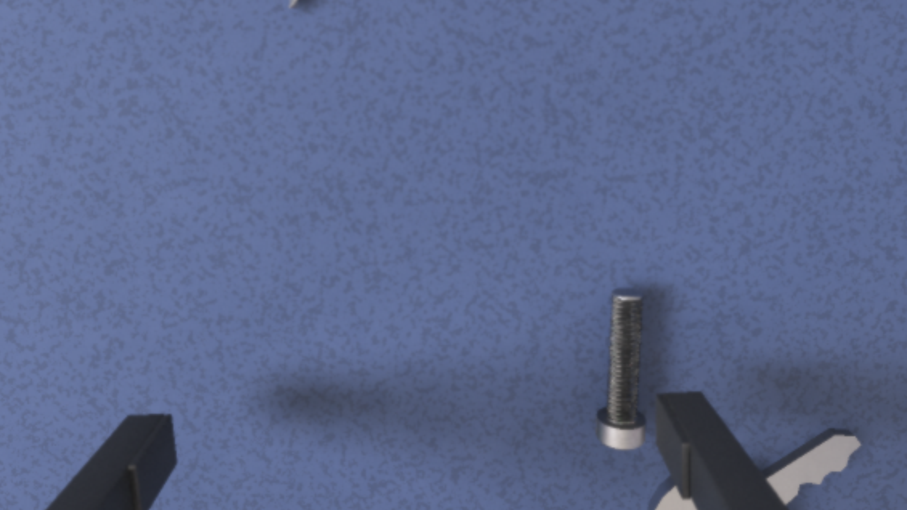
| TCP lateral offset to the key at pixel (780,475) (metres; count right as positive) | +0.071 |
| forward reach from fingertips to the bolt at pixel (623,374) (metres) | 0.010 |
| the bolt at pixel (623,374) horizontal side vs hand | right |
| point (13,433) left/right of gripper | left |
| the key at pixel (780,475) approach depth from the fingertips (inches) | 0.6 |
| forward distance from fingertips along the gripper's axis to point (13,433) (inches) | 0.6 |
